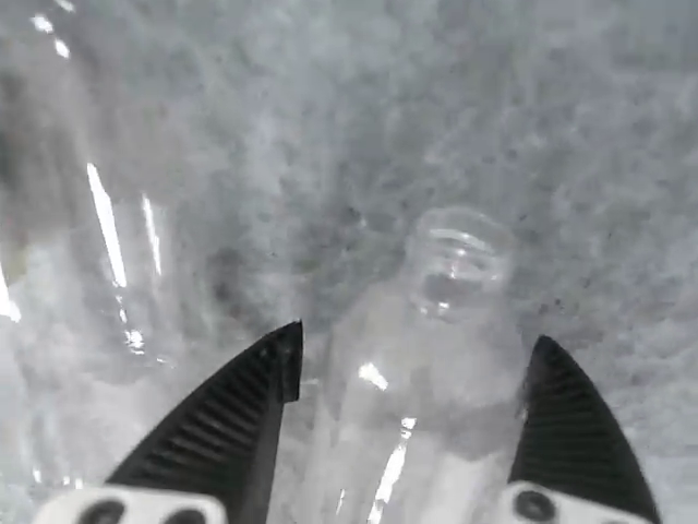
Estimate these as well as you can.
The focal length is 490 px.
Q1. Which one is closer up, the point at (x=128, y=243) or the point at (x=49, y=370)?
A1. The point at (x=128, y=243)

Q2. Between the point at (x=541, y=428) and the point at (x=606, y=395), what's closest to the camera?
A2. The point at (x=541, y=428)

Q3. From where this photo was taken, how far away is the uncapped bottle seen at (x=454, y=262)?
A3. 112 millimeters

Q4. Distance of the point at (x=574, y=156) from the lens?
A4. 101 millimeters

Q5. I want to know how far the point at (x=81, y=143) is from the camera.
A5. 108 millimeters

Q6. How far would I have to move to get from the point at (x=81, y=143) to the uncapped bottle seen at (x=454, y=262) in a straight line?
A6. 87 millimeters

